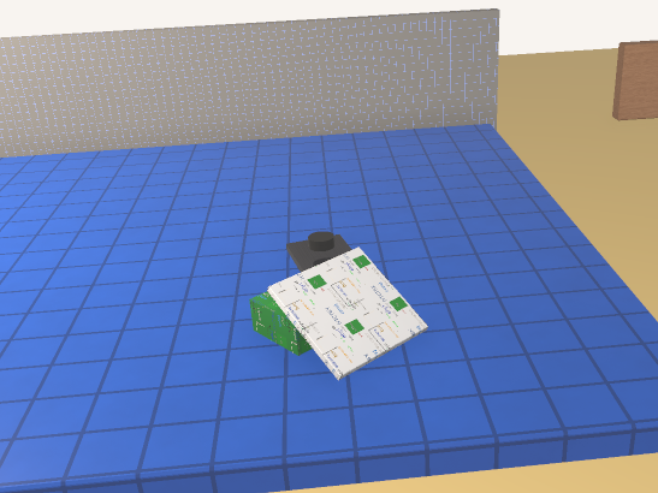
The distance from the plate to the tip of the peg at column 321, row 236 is 0.012 m.
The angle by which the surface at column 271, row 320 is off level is 90°.
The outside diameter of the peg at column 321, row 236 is 0.030 m.
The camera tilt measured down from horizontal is 24°.
